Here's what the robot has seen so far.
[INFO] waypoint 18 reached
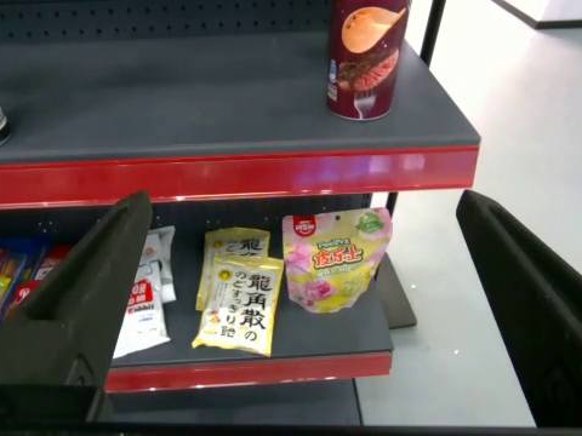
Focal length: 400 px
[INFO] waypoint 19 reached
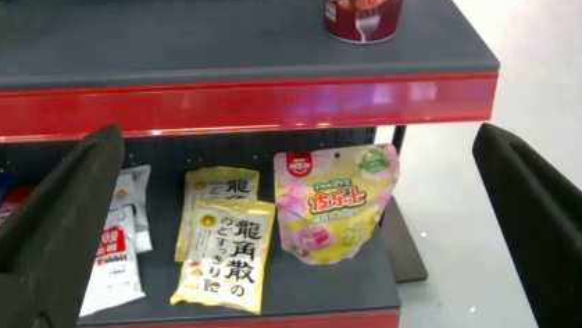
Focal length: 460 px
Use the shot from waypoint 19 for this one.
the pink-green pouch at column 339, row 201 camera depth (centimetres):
68.4
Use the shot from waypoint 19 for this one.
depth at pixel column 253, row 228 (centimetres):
76.5
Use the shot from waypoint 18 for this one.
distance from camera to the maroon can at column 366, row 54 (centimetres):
34.8
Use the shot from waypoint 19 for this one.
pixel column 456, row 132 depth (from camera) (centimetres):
181.4
